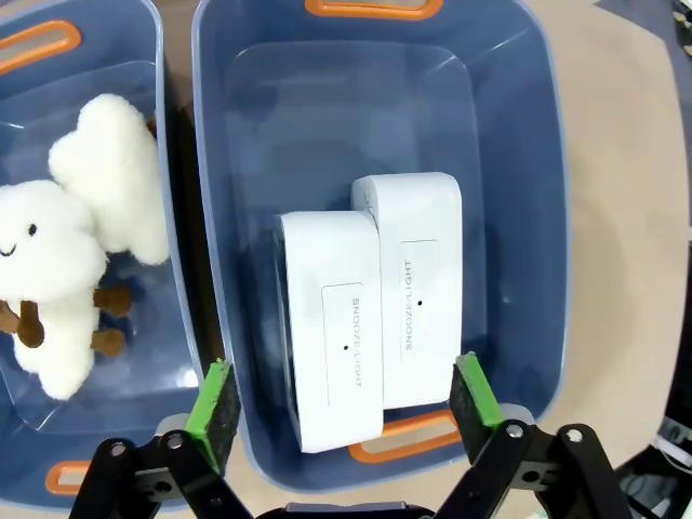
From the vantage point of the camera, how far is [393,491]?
316 mm

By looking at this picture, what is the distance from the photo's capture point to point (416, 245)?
194mm

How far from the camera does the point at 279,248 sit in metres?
0.207

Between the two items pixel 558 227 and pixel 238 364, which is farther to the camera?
pixel 558 227

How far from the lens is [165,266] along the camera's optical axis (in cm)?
23.9

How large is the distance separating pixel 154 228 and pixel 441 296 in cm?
16.0

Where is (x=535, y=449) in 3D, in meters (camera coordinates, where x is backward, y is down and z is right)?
(-0.091, 0.051, 0.053)

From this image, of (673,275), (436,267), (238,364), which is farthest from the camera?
(673,275)

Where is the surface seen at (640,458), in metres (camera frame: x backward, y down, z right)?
(-1.670, 1.168, 1.782)

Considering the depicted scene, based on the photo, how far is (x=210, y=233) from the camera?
0.160 metres

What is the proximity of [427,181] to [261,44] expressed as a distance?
0.143 meters

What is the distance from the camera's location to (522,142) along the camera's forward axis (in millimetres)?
231

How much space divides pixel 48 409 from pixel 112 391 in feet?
0.216

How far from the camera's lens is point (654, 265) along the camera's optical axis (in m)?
0.367

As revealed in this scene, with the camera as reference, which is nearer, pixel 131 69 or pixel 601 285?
pixel 131 69

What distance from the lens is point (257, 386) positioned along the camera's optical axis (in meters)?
0.244

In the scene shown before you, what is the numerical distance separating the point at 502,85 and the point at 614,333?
0.993 feet

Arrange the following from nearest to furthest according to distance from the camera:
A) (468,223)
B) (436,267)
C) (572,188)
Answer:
(436,267)
(468,223)
(572,188)

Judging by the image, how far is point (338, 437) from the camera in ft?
0.656

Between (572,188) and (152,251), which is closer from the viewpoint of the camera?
(152,251)

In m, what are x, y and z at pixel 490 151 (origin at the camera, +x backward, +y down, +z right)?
(-0.266, -0.083, 0.106)

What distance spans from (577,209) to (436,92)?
0.178 metres

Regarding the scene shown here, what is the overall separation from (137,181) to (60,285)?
70mm
